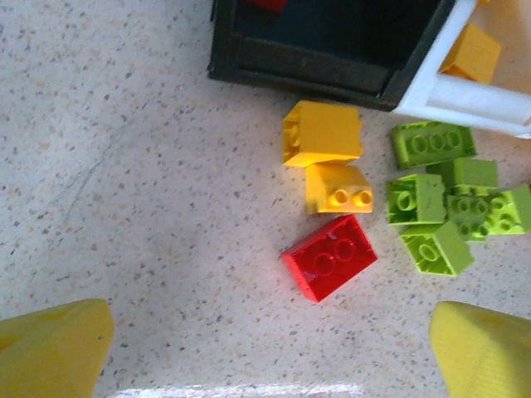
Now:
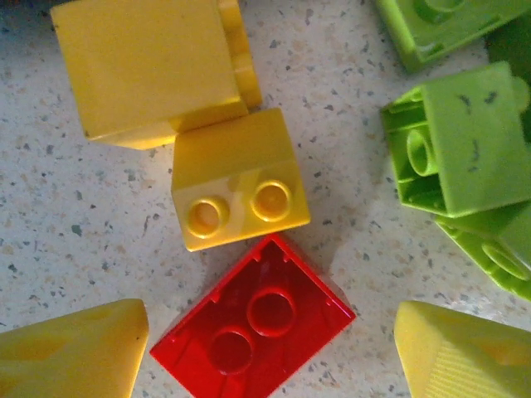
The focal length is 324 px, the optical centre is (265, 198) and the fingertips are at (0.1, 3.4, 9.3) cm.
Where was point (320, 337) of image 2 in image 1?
[360, 266]
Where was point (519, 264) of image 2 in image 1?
[436, 251]
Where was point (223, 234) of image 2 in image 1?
[342, 206]
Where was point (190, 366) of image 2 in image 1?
[305, 267]
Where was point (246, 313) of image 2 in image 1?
[334, 248]
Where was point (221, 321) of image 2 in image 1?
[322, 249]
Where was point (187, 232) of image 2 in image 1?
[329, 201]
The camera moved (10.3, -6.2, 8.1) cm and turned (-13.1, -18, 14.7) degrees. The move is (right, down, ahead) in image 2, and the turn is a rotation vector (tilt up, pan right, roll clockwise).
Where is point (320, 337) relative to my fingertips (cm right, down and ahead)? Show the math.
Same point in image 1: (360, 266)
Lens distortion: small
Without the rotation = (360, 266) rotated by (13.1, 18, -14.7) degrees = (490, 151)
Shift in y = 151 - 337 = -186 px
Pixels from centre = 151 - 198 = -47 px
Depth = (focal length * move down - pixels from centre * move ahead) / shift = (324 * (-6.2) - (-47) * 8.1) / (-186) = (-2008.8 - (-380.7)) / (-186) = -1628.1 / (-186) = 8.8 cm
Right of the camera = (x - centre x) * depth / focal length = (320 - 265) * 8.8 / 324 = 1.5 cm
Down from the camera = (y - centre y) * depth / focal length = (337 - 198) * 8.8 / 324 = 3.8 cm
From the fingertips = (right, down, depth) - fingertips = (1.5, 3.8, 8.8) - (0.1, 3.4, 9.3) = (1.4, 0.4, -0.5) cm
Would the fingertips close on that exact spot? yes
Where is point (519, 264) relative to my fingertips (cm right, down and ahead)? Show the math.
Same point in image 1: (436, 251)
Lens distortion: small
Without the rotation = (436, 251) rotated by (13.1, 18, -14.7) degrees = (599, 108)
Shift in y = 108 - 264 = -156 px
Pixels from centre = 108 - 198 = -90 px
Depth = (focal length * move down - pixels from centre * move ahead) / shift = (324 * (-6.2) - (-90) * 8.1) / (-156) = (-2008.8 - (-729)) / (-156) = -1279.8 / (-156) = 8.2 cm
Right of the camera = (x - centre x) * depth / focal length = (519 - 265) * 8.2 / 324 = 6.4 cm
Down from the camera = (y - centre y) * depth / focal length = (264 - 198) * 8.2 / 324 = 1.7 cm
From the fingertips = (right, down, depth) - fingertips = (6.4, 1.7, 8.2) - (0.1, 3.4, 9.3) = (6.3, -1.7, -1.1) cm
Would the fingertips close on that exact spot? no
